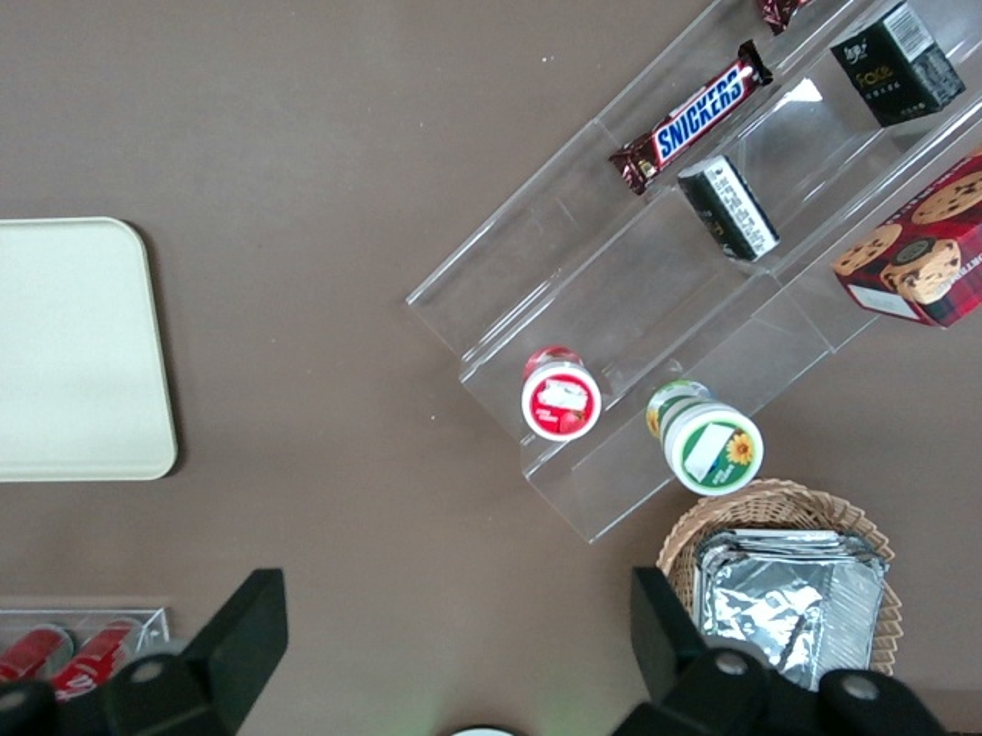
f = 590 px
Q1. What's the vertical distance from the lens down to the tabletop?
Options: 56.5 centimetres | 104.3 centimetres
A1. 56.5 centimetres

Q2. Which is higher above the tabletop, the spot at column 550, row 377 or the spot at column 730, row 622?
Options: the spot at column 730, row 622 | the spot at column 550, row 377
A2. the spot at column 550, row 377

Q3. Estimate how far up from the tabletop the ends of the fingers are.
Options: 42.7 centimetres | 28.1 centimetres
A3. 42.7 centimetres

